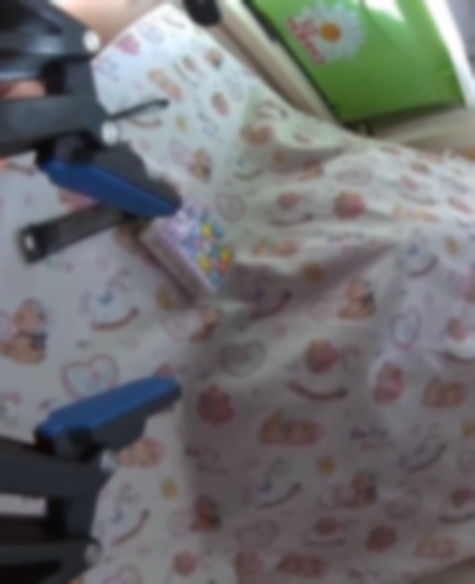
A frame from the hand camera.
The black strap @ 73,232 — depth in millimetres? 195
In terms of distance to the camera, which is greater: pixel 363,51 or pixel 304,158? pixel 363,51
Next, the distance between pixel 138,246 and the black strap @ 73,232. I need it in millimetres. 55
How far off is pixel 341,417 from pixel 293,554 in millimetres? 159
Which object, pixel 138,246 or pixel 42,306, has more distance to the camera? pixel 138,246
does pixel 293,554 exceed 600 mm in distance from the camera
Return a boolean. False
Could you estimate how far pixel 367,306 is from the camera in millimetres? 228
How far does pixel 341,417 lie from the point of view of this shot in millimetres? 219
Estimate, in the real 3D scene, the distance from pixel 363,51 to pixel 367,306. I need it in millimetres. 449
